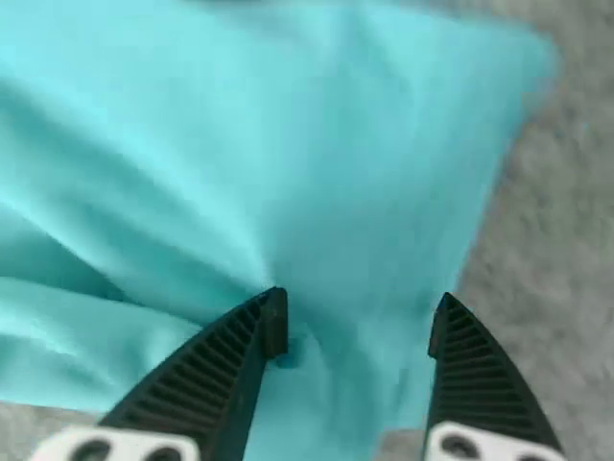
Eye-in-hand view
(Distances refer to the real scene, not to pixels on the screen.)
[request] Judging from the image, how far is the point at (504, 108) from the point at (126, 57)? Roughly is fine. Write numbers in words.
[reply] Four inches.
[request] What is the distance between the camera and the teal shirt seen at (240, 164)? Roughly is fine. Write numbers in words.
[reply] Five inches.
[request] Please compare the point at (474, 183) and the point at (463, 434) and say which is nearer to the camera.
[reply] The point at (463, 434).
